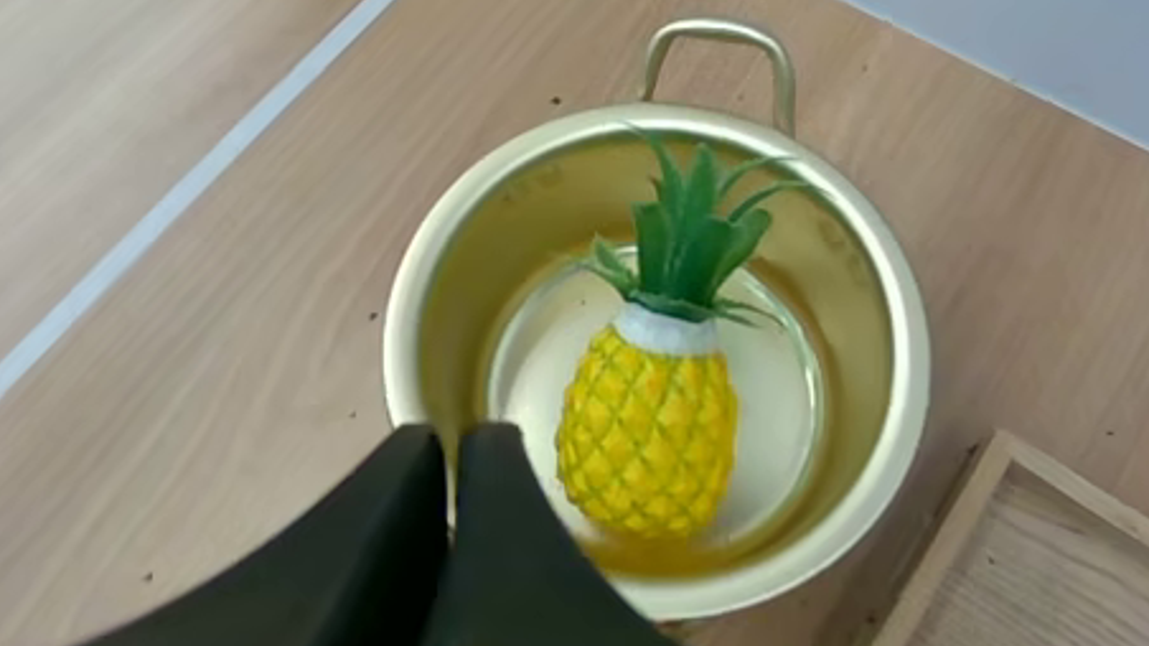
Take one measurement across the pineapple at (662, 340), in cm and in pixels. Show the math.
Physical size ~ 12.6 cm
Edge pixels: (621, 533), (705, 146)
Apparent size = sqrt((705 - 621)**2 + (533 - 146)**2) = 396 px
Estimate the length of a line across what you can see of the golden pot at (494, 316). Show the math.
Physical size ~ 16.4 cm
Edge pixels: (518, 138), (827, 565)
Apparent size = sqrt((827 - 518)**2 + (565 - 138)**2) = 527 px
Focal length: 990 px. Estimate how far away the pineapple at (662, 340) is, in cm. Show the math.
Depth = focal length * physical size / apparent size = 990 * 12.6 / 396 = 31.5 cm
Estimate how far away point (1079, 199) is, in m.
0.389
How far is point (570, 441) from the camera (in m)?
0.307
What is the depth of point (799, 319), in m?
0.361
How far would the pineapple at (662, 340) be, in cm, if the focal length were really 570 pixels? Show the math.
Depth = focal length * physical size / apparent size = 570 * 12.6 / 396 = 18.1 cm
